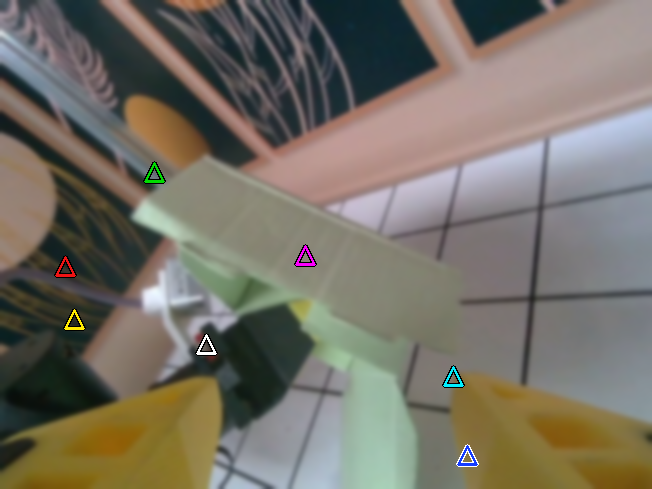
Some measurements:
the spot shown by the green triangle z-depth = 79.7cm.
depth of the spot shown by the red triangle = 68.6cm.
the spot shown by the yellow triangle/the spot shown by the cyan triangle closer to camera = The spot shown by the cyan triangle.
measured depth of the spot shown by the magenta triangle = 11.6cm.
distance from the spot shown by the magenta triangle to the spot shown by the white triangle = 16.7cm.
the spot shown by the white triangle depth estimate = 25.5cm.
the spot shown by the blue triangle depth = 8.4cm.
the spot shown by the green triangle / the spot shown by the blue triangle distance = 82.7cm.
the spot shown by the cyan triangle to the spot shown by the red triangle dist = 66.0cm.
